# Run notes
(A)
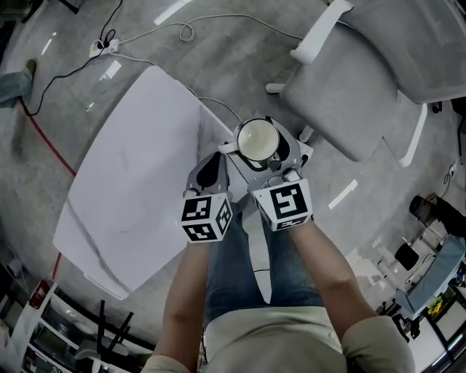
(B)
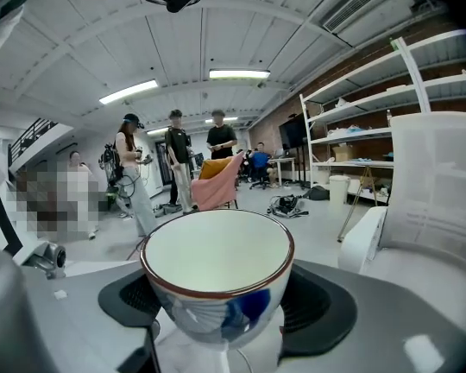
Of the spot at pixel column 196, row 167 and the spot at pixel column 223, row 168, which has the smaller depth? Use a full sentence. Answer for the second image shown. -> Of the spot at pixel column 196, row 167 and the spot at pixel column 223, row 168, the camera is closer to the spot at pixel column 223, row 168.
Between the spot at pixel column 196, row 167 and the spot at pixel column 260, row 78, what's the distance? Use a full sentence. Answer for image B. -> The distance separating the spot at pixel column 196, row 167 and the spot at pixel column 260, row 78 is roughly 2.64 m.
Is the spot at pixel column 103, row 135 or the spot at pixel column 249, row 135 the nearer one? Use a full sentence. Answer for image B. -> Checking the spot at pixel column 103, row 135 against the spot at pixel column 249, row 135, the one with less depth is the spot at pixel column 103, row 135.
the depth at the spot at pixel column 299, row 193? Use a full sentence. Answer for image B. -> The camera sees the spot at pixel column 299, row 193 at a depth of 2.48 m.
